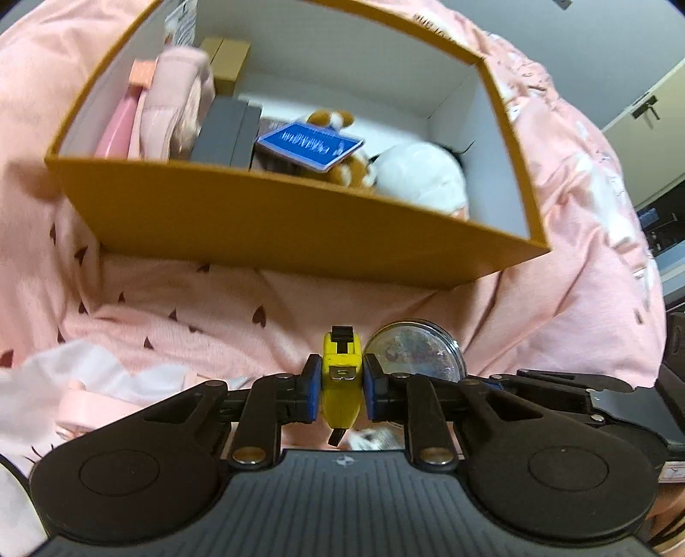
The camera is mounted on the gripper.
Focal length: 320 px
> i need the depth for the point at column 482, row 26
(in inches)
53.6 in.
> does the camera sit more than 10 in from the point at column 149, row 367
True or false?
False.
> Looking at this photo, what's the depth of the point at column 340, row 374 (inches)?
5.3 in.
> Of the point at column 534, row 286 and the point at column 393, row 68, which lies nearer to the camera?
The point at column 534, row 286.
